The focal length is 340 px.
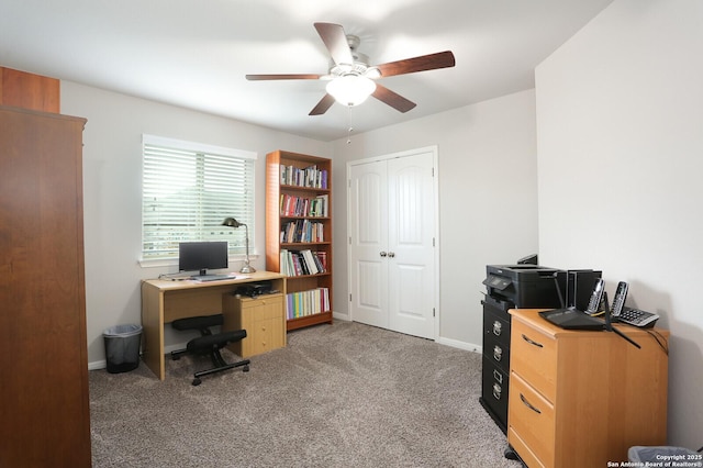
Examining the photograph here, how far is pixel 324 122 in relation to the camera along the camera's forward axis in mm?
3834

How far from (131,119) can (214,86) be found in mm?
893

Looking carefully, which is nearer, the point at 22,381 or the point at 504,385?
the point at 22,381

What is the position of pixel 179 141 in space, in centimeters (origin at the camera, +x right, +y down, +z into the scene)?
(-170, -92, 334)

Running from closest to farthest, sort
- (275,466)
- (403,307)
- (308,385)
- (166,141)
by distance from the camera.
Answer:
(275,466), (308,385), (166,141), (403,307)

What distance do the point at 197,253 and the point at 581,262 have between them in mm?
3143

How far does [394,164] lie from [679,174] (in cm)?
271

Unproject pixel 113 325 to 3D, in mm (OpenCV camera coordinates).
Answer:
(-2094, 808, 2971)

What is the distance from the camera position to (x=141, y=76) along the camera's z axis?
265 cm

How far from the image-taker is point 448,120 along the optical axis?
3510mm

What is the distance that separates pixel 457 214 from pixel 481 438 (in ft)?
6.84

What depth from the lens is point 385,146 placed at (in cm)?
406

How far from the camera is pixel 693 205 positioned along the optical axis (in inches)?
55.5

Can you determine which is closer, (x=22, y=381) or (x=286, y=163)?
(x=22, y=381)

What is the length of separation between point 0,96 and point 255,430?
8.09 feet

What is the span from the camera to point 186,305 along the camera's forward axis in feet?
11.0

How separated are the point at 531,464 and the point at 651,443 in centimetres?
49

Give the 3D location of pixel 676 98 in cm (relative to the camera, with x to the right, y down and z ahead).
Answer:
(143, -60, 148)

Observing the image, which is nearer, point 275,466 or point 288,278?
point 275,466

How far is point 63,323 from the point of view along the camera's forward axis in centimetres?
142

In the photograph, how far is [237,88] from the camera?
289 centimetres

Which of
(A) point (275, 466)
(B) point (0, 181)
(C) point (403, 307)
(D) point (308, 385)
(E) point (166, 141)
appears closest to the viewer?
(B) point (0, 181)

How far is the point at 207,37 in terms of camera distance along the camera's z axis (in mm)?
2154
